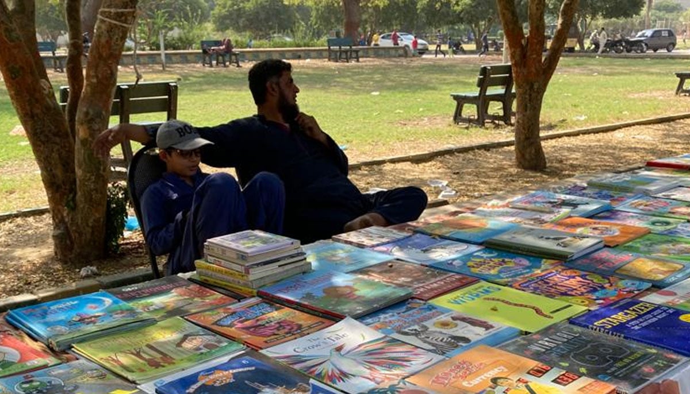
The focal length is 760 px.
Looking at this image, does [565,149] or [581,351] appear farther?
[565,149]

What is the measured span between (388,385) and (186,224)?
1919 millimetres

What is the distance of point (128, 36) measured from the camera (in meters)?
5.23

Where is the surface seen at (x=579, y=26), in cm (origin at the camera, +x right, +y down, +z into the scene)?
(1577, -1151, 5131)

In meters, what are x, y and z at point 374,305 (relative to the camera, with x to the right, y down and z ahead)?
(0.10, 0.38, 2.68)

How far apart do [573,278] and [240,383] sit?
148 cm

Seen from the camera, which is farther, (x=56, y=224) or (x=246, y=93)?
(x=246, y=93)

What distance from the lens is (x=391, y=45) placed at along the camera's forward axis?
40562 mm

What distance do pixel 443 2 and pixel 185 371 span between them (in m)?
49.0

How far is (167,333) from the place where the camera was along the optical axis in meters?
2.51

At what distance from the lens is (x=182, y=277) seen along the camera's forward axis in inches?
126

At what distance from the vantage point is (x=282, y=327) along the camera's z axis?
254cm

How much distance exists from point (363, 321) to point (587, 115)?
440 inches

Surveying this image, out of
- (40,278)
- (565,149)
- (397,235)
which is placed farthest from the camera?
(565,149)

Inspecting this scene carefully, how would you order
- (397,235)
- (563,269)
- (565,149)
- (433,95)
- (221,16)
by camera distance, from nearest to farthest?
(563,269) → (397,235) → (565,149) → (433,95) → (221,16)

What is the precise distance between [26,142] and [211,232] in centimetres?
789

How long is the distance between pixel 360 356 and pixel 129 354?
712mm

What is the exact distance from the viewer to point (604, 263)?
3146mm

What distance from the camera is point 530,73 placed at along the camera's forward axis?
812cm

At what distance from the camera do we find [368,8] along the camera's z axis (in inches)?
2138

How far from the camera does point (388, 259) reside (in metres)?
3.35

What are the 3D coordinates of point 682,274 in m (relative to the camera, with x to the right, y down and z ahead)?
(1.32, 0.30, 2.98)

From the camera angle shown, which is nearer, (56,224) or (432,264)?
(432,264)
